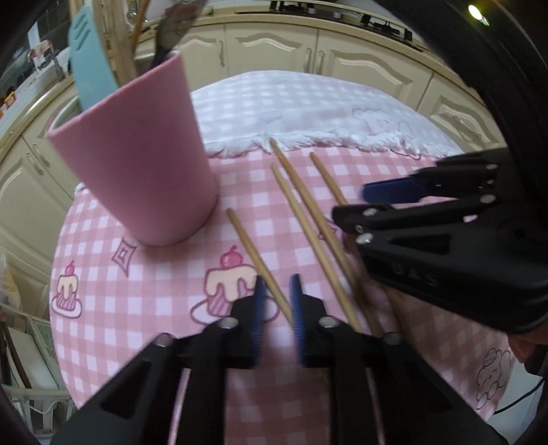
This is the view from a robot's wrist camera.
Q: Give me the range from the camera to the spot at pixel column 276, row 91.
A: 9.4 inches.
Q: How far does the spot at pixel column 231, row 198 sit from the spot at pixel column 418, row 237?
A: 5.1 inches.
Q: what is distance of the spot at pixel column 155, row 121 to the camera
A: 2.7 inches.
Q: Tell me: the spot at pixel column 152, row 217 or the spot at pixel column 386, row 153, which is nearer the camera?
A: The spot at pixel column 152, row 217.
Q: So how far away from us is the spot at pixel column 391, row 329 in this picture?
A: 4.5 inches.
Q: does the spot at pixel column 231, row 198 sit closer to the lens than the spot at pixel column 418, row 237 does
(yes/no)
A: No.
